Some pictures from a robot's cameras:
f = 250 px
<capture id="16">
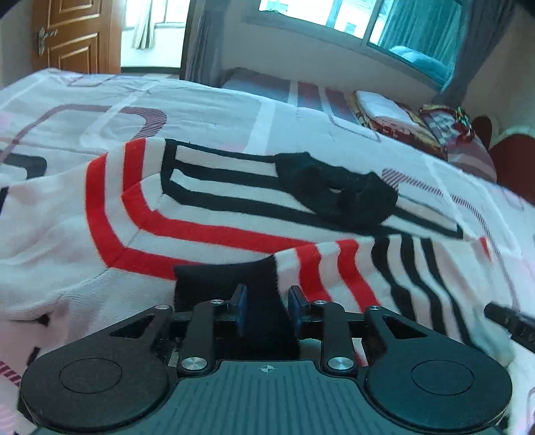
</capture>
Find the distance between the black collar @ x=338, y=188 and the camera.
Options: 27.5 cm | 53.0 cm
27.5 cm
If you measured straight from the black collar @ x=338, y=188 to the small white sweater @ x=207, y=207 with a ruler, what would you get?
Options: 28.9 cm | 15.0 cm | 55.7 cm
15.0 cm
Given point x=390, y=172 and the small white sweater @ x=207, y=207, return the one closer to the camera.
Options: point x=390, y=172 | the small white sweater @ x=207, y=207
the small white sweater @ x=207, y=207
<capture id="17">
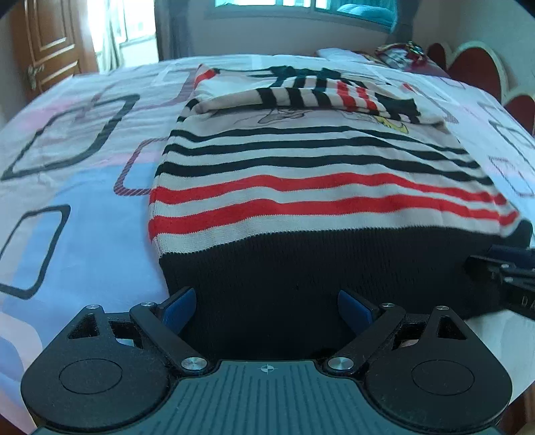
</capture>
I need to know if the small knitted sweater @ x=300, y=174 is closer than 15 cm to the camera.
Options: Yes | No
No
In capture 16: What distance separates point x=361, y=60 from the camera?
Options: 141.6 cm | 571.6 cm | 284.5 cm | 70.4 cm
141.6 cm
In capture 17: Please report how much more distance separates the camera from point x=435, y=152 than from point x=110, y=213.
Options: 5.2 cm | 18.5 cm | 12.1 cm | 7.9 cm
7.9 cm
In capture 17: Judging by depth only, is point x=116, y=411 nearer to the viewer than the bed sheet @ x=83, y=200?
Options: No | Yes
Yes
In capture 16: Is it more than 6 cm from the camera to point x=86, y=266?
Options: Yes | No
Yes
